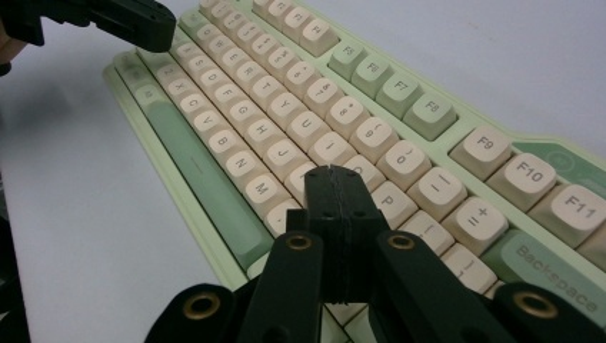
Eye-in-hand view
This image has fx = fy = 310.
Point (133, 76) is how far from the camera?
About 20.8 cm.
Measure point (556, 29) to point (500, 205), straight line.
Just about 16.2 cm.
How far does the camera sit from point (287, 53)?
It's roughly 18.3 cm from the lens.
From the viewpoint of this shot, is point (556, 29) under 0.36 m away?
Yes.
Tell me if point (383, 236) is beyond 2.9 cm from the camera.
Yes.
